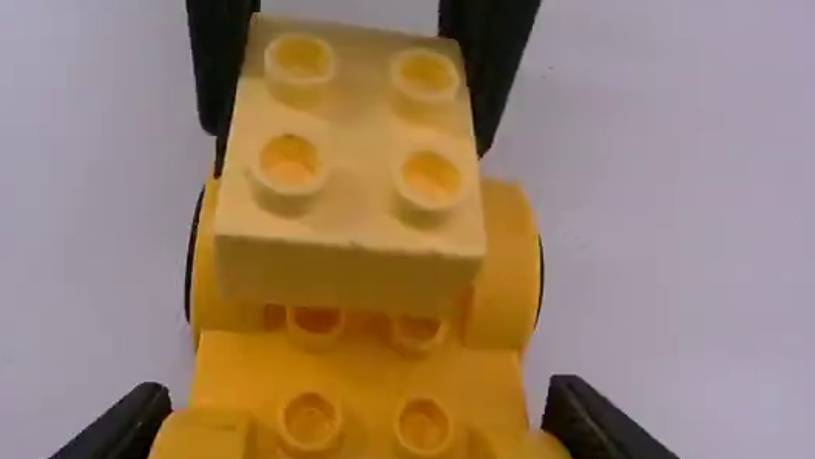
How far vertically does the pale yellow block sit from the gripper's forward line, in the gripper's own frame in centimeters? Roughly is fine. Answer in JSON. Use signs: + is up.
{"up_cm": 5}
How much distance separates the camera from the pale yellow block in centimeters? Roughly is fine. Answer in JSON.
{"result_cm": 8}
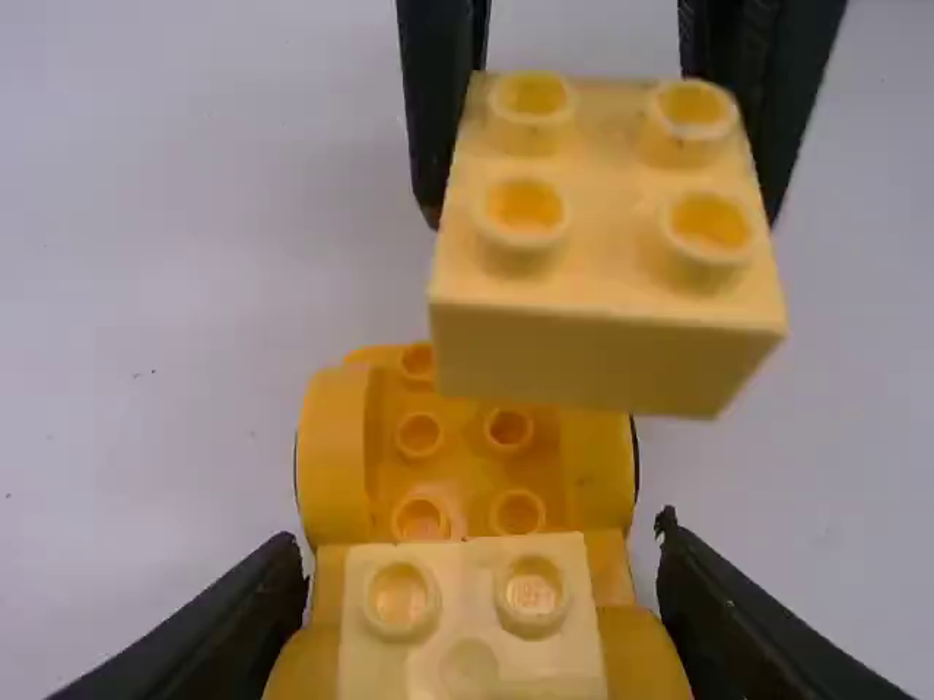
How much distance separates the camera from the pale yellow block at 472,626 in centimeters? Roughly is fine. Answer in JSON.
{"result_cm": 7}
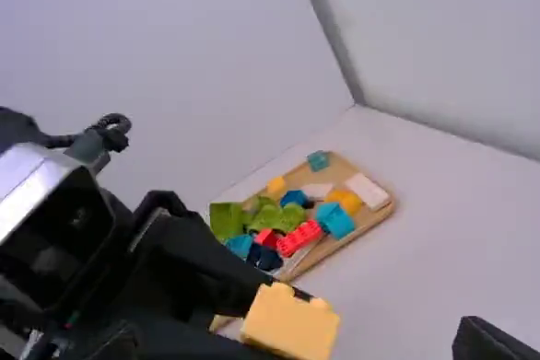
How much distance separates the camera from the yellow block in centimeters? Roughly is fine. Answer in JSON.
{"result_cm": 13}
